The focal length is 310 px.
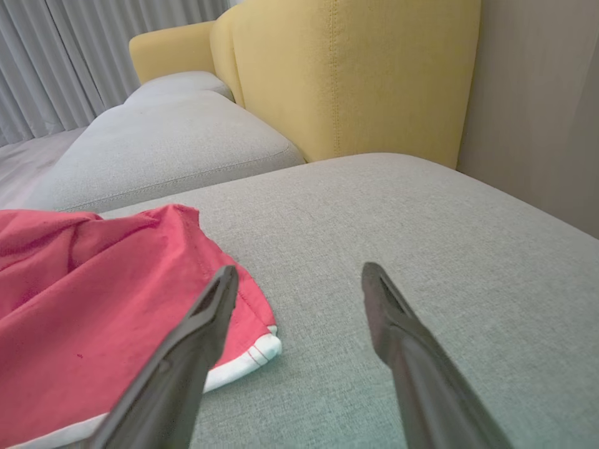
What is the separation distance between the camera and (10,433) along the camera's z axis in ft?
0.422

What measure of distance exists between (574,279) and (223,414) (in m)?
0.240

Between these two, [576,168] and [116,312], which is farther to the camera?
[576,168]

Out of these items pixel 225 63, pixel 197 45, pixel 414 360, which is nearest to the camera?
pixel 414 360

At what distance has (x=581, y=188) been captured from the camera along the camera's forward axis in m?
0.546

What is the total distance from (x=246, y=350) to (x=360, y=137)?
49.1 cm

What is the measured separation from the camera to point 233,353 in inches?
6.48

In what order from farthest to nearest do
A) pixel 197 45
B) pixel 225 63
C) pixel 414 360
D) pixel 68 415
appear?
pixel 197 45
pixel 225 63
pixel 68 415
pixel 414 360

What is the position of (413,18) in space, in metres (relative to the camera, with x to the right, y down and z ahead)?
(0.178, -0.322, 0.502)

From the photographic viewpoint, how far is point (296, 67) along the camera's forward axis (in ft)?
2.059

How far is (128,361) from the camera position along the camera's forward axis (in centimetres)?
15.5

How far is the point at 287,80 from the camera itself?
2.308 ft

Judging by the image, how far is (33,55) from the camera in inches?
108.27

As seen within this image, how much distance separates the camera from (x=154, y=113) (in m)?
0.939

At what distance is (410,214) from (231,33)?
1.479 meters

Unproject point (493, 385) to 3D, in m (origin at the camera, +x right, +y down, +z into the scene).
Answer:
(0.098, 0.081, 0.148)

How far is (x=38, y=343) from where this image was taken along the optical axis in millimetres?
150

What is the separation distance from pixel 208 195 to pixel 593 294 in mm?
364

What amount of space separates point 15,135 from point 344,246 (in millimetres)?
3993

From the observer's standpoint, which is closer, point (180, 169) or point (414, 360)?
point (414, 360)

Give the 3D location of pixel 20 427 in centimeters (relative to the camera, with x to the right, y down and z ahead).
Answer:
(-13.2, 9.6, 13.0)

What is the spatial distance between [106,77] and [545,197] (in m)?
3.635
